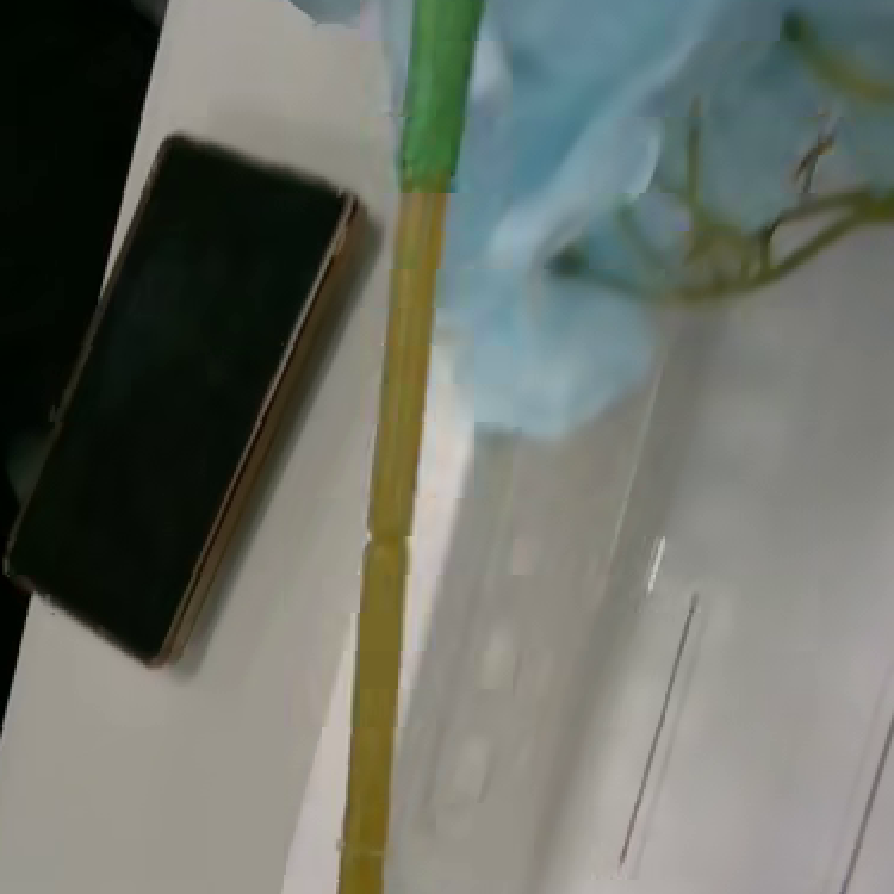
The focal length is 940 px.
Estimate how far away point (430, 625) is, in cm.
16.9
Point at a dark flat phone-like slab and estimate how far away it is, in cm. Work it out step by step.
Pixel: (179, 432)
Edges: (82, 622), (271, 167)
Size in the image = sqrt((271 - 82)^2 + (622 - 167)^2) = 493 px
True size ≈ 16.2 cm
Distance = focal length * true size / size in the image = 940 * 16.2 / 493 = 30.9 cm
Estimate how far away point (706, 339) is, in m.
0.24
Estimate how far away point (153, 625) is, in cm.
30.8
